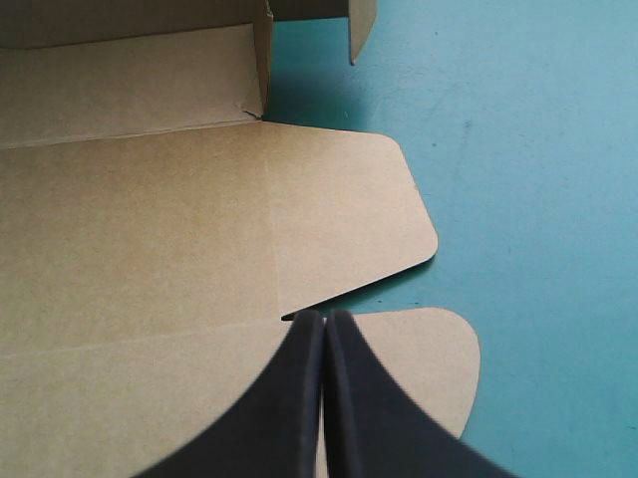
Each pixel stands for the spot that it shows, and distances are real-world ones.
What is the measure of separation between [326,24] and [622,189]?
30.4 cm

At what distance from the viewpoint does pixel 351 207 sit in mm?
318

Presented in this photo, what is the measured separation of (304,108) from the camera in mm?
394

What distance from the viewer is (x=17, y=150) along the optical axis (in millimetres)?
357

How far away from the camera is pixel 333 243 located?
29.8cm

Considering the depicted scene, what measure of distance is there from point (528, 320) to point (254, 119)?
237mm

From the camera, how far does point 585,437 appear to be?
222 mm

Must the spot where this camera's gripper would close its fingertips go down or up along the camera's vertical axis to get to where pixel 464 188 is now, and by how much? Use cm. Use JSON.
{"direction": "up", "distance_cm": 5.0}

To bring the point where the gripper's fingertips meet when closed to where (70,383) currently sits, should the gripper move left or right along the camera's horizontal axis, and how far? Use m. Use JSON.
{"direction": "left", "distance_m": 0.122}

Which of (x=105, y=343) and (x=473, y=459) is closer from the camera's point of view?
(x=473, y=459)

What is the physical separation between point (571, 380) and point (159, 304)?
0.701 ft

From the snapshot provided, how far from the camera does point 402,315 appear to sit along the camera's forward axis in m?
0.26

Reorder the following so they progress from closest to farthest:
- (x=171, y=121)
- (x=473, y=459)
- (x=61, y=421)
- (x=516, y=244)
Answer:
1. (x=473, y=459)
2. (x=61, y=421)
3. (x=516, y=244)
4. (x=171, y=121)

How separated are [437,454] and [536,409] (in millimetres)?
196

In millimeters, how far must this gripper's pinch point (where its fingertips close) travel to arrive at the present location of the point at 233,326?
148

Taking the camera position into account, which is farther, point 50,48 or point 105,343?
point 50,48

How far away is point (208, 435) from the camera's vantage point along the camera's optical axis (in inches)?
2.71

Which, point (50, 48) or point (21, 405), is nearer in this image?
point (21, 405)

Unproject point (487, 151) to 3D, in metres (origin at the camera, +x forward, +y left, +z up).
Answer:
(0.355, -0.122, 0.046)

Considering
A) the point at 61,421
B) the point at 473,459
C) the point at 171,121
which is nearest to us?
the point at 473,459

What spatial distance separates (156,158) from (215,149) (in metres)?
0.04

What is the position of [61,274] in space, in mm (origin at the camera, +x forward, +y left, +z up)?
(285, 147, -34)

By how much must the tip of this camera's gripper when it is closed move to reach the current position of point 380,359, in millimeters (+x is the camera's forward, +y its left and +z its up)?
(125, -30, -40)

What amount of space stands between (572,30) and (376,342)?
389 mm

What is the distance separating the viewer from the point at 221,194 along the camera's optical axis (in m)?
0.33

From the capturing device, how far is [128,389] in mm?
239

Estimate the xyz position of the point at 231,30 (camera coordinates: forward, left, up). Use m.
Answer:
(0.423, 0.074, 0.159)
